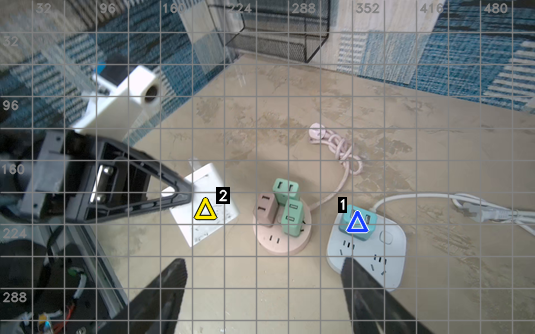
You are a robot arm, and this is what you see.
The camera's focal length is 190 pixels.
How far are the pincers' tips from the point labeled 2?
It's 0.097 m.
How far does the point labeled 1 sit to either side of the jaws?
About 0.126 m right.
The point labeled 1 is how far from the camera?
Depth: 0.251 m.
